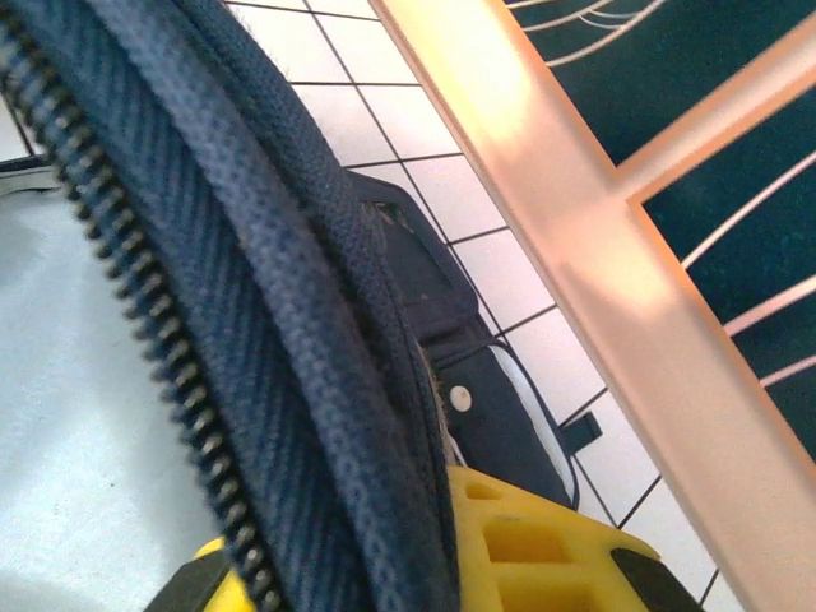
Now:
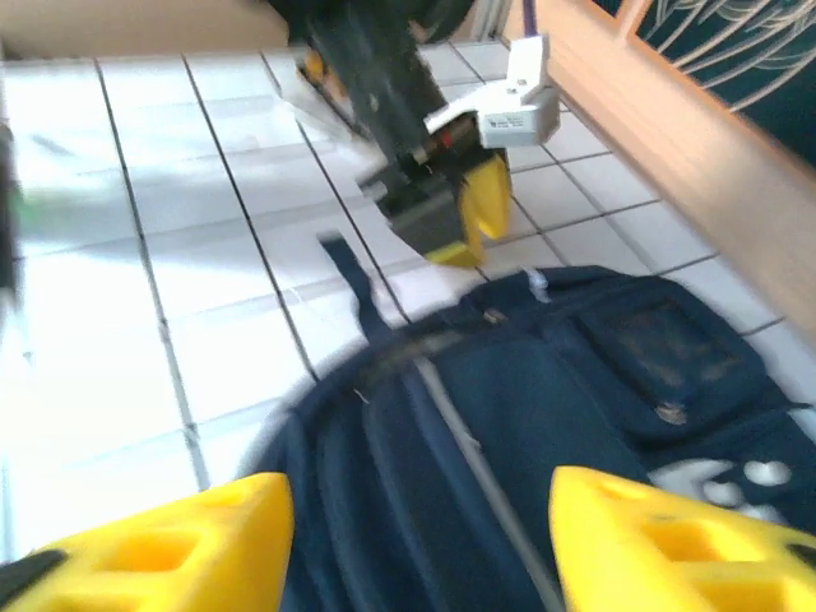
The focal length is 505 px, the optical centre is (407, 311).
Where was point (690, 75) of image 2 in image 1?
[511, 15]
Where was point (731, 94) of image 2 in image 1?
[548, 49]
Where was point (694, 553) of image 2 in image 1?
on the gripper
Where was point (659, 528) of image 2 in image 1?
on the gripper
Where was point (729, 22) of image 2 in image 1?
out of view
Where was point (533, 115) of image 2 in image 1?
out of view
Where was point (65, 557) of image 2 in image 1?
on the gripper
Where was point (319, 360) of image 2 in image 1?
out of view
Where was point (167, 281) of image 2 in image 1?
out of view
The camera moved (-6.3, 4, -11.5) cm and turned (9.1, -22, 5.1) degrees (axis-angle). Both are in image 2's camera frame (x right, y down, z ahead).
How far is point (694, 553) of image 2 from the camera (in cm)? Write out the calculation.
Match in image 1: it moves with the camera, so can't triangulate
Depth by eye ~ 7.1 cm
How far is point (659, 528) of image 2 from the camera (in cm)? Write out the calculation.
Match in image 1: it moves with the camera, so can't triangulate
Depth by eye ~ 6.9 cm
